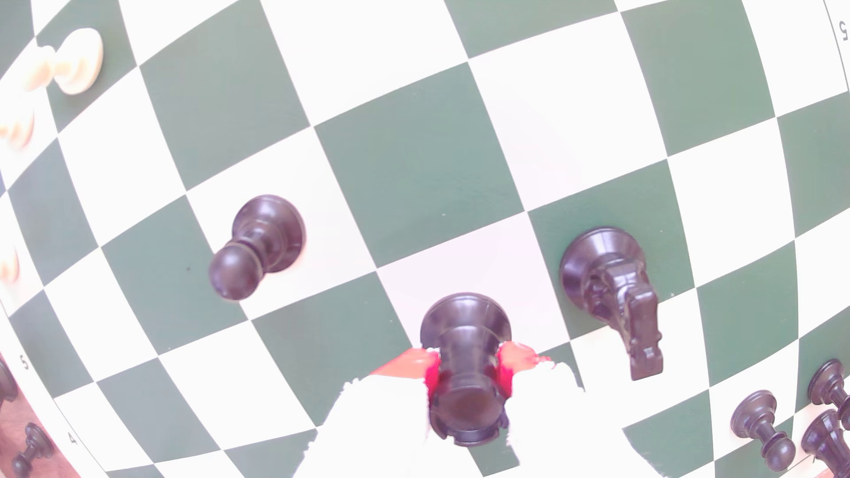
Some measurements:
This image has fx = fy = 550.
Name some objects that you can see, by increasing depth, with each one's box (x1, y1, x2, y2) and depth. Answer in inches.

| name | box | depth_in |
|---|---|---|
| white chess pawn | [22, 28, 103, 95] | 4.0 |
| black chess pawn | [560, 227, 663, 380] | 4.4 |
| black chess pawn | [421, 293, 511, 447] | 4.5 |
| black chess pawn | [209, 195, 305, 300] | 4.6 |
| green white chessboard | [0, 0, 850, 478] | 4.7 |
| black chess pawn | [808, 358, 850, 429] | 5.5 |
| black chess pawn | [730, 390, 796, 472] | 5.5 |
| black chess pawn | [801, 409, 850, 478] | 5.7 |

